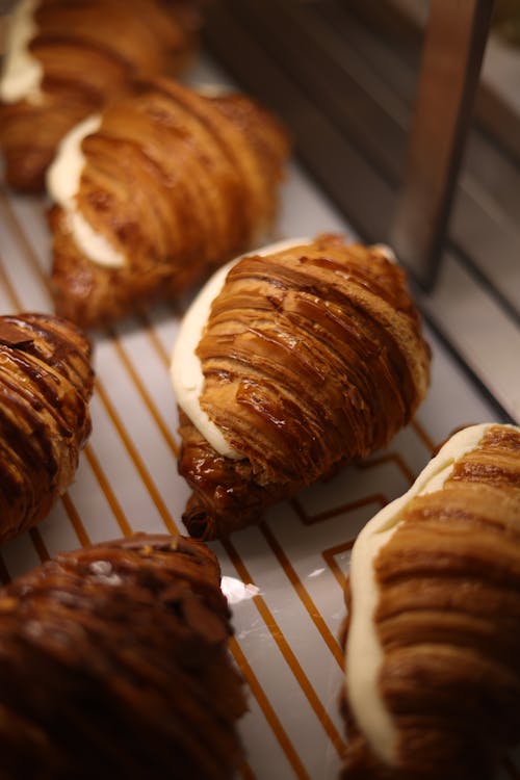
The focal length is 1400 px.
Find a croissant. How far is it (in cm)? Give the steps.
Position in the image: (292, 374)
Endpoints: (184, 520), (384, 250)
Size in the image = sqrt((384 - 184)^2 + (520 - 250)^2) = 336 px
Physical size ≈ 13.5 cm
Distance = focal length * physical size / size in the image = 1400 * 13.5 / 336 = 56.2 cm
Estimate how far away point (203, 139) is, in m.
0.67
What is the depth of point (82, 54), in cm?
72.9
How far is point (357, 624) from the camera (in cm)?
50.7
